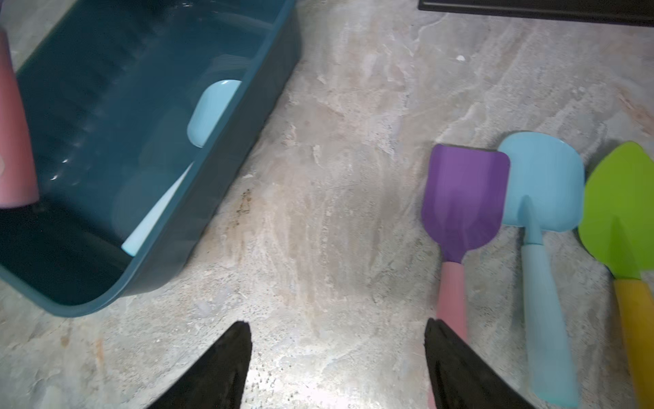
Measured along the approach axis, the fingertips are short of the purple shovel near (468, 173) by 14.2 centimetres.
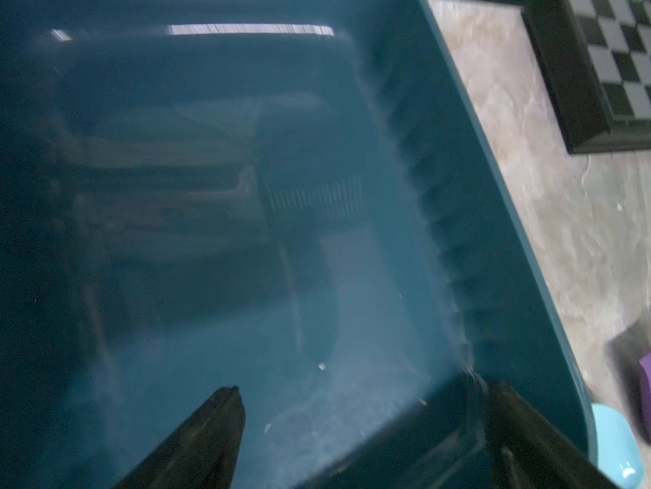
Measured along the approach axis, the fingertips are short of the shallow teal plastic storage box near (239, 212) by 10.6 centimetres.
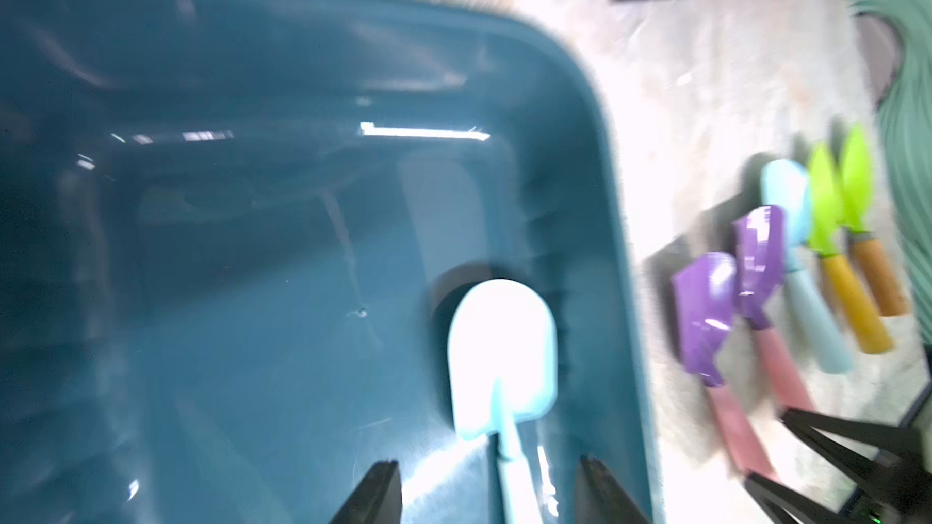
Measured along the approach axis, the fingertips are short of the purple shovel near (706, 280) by 18.0 centimetres.
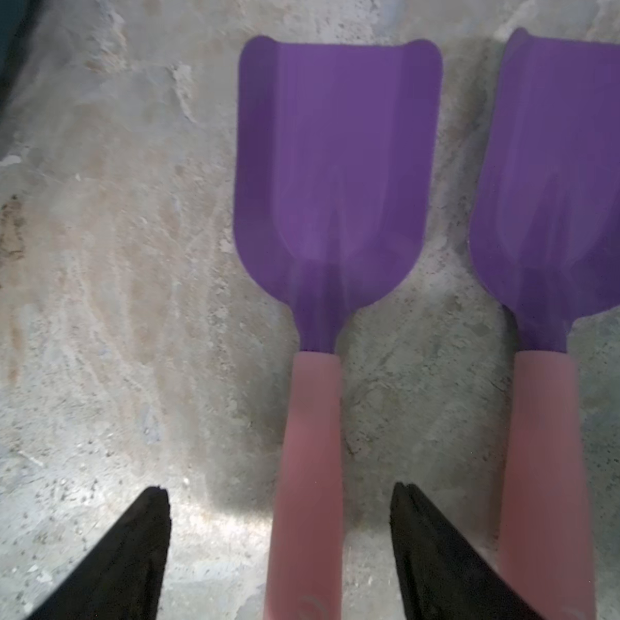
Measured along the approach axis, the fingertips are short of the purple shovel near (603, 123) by 7.5 centimetres.
